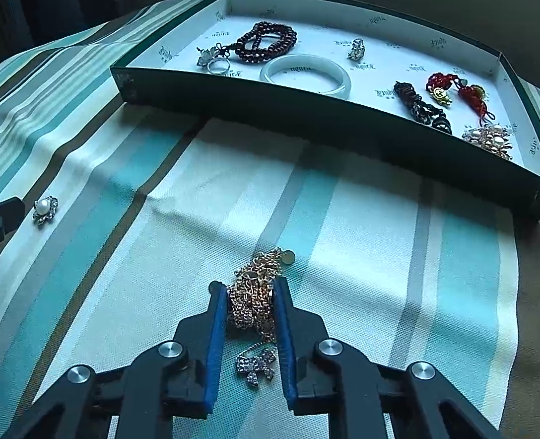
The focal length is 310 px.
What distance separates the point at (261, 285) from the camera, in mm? 126
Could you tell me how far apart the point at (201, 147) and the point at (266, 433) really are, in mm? 155
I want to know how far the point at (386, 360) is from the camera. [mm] 112
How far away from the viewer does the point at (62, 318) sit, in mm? 117
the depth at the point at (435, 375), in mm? 65
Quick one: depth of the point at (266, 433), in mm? 97
